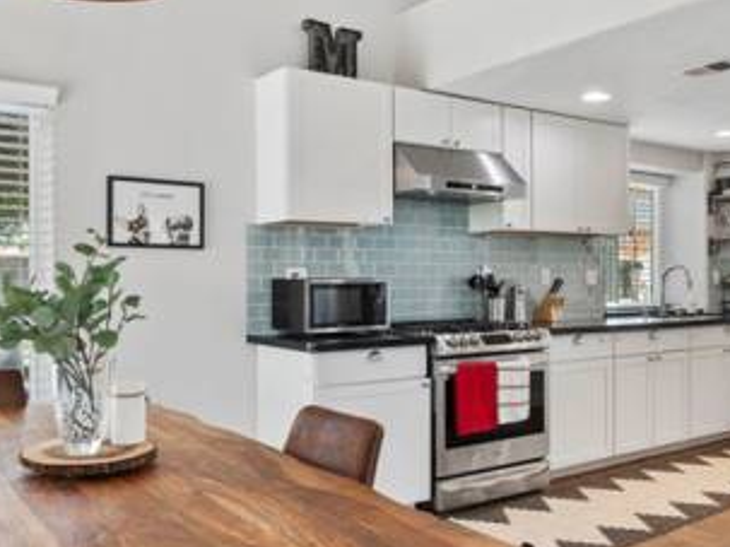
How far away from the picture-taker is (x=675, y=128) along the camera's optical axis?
545 centimetres

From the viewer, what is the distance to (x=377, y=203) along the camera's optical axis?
4321mm

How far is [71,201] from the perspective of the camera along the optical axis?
12.2ft

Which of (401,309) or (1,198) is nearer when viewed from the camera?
(1,198)

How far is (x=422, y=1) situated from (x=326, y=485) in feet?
12.1

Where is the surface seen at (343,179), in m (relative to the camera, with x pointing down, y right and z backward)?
(-0.47, -0.09, -4.18)

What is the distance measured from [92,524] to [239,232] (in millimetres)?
2800

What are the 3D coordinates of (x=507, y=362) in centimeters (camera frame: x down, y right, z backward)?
(47, 77, -429)

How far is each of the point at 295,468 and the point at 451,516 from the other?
2.38 metres

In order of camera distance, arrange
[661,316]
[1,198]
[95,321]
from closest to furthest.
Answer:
[95,321] → [1,198] → [661,316]

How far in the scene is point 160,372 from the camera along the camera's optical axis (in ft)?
12.9

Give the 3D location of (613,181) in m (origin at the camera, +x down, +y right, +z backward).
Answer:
(-0.60, 1.63, -5.22)

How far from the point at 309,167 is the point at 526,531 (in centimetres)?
201

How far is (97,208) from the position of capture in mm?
3793

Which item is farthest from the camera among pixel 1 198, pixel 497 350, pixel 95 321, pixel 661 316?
pixel 661 316

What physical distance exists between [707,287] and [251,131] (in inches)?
158

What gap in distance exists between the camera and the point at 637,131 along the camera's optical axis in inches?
218

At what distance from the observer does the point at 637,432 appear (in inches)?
194

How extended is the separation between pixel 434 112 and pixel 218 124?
116 centimetres

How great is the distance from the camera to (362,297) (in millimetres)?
4311

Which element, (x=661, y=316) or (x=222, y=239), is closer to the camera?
(x=222, y=239)

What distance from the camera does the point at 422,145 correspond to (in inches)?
175
